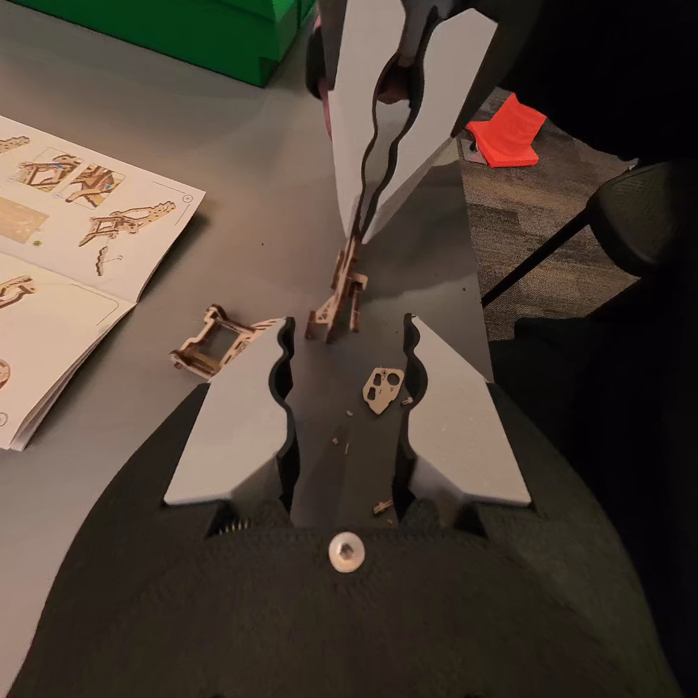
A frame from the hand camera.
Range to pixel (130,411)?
15.2 centimeters
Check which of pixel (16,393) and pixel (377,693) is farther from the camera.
Pixel (16,393)
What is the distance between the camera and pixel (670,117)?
21.0 centimeters
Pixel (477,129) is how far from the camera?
141.4 centimeters
